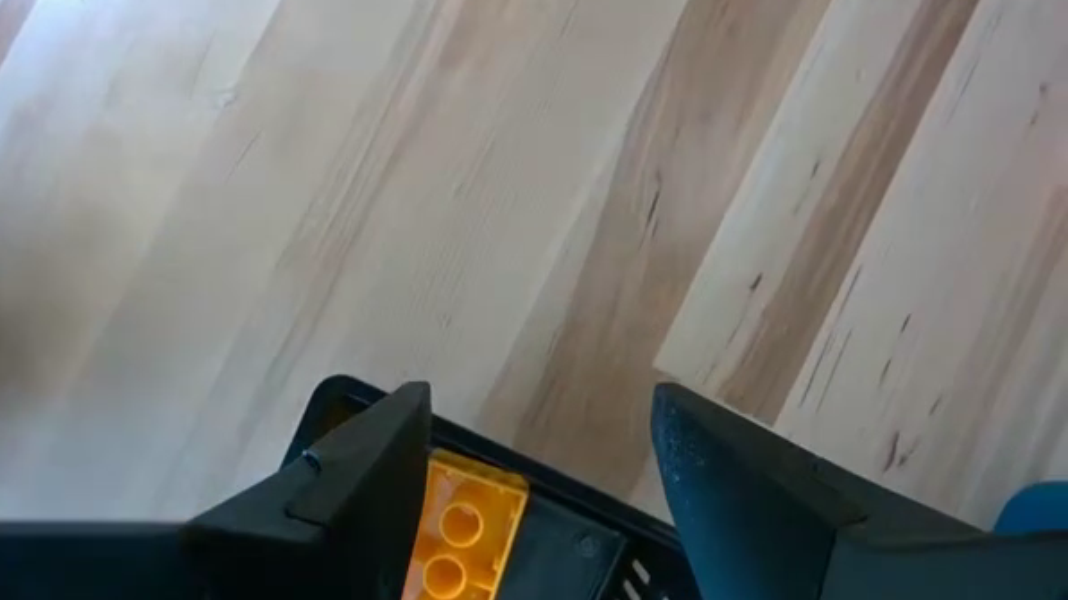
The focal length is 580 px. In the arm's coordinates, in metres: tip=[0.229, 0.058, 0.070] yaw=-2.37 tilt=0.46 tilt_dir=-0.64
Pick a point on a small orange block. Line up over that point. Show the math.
Small orange block: pixel (477, 495)
Where the gripper would land: (550, 395)
Gap right in the picture ≈ -0.022 m
Gap up in the picture ≈ -0.028 m
Picture right, in the arm's axes = (cos(yaw), sin(yaw)) = (cos(-2.37), sin(-2.37)) = (-0.717, -0.697)
Picture up, in the arm's axes = (-sin(yaw), cos(yaw)) = (0.697, -0.717)
Move = gap right × picture right + gap up × picture up = -0.022 × (-0.717, -0.697) + (-0.028) × (0.697, -0.717) = (-0.004, 0.035) m
New position = tip + move = (0.229, 0.058) + (-0.004, 0.035) = (0.225, 0.093) m
Distance to move = √((-0.004)² + 0.035²) = 0.035 m
Lined up to begin with (within 0.02 m)? 0.035 ≥ 0.02, so no
